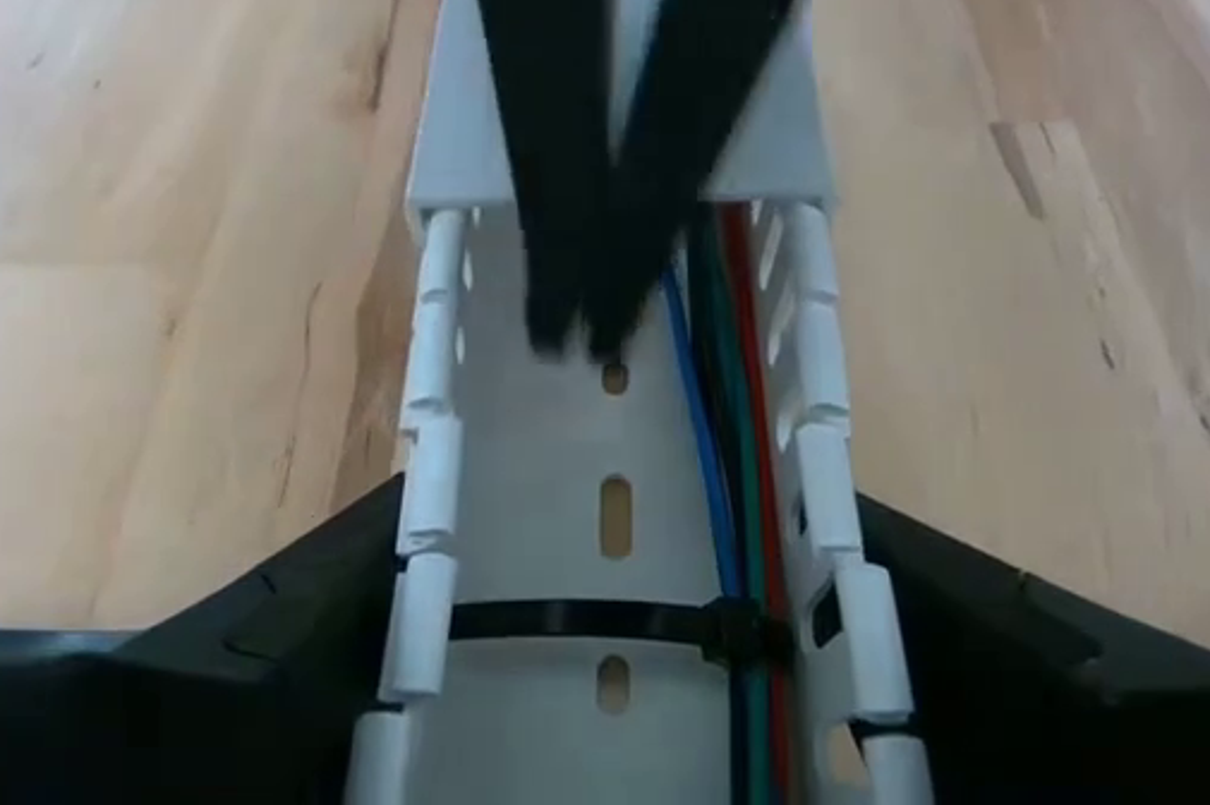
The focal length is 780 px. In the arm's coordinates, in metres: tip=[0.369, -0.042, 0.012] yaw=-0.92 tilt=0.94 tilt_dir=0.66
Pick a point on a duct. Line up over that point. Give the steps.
Duct: at (432, 374)
Spot straight below the gripper: (618, 544)
Gap right in the picture ~ -0.023 m
Gap up in the picture ~ 0.005 m
Picture right, in the arm's axes = (cos(yaw), sin(yaw)) = (cos(-0.92), sin(-0.92)) = (0.606, -0.796)
Picture up, in the arm's axes = (-sin(yaw), cos(yaw)) = (0.796, 0.606)
Move = gap right * picture right + gap up * picture up = -0.023 * (0.606, -0.796) + 0.005 * (0.796, 0.606) = (-0.010, 0.021) m
New position = tip + move = (0.369, -0.042) + (-0.010, 0.021) = (0.359, -0.021) m
Distance to move = sqrt((-0.010)**2 + 0.021**2) = 0.023 m
Lined up to begin with (within 0.02 m)? 0.023 >= 0.02, so no
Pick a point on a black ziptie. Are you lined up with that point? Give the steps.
Black ziptie: at (547, 626)
Spot straight below the gripper: (618, 544)
Gap right in the picture ~ -0.011 m
Gap up in the picture ~ -0.013 m
Picture right, in the arm's axes = (cos(yaw), sin(yaw)) = (cos(-0.92), sin(-0.92)) = (0.606, -0.796)
Picture up, in the arm's axes = (-sin(yaw), cos(yaw)) = (0.796, 0.606)
Move = gap right * picture right + gap up * picture up = -0.011 * (0.606, -0.796) + (-0.013) * (0.796, 0.606) = (-0.017, 0.001) m
New position = tip + move = (0.369, -0.042) + (-0.017, 0.001) = (0.352, -0.041) m
Distance to move = sqrt((-0.017)**2 + 0.001**2) = 0.017 m
Lined up (within 0.02 m)? 0.017 < 0.02, so yes
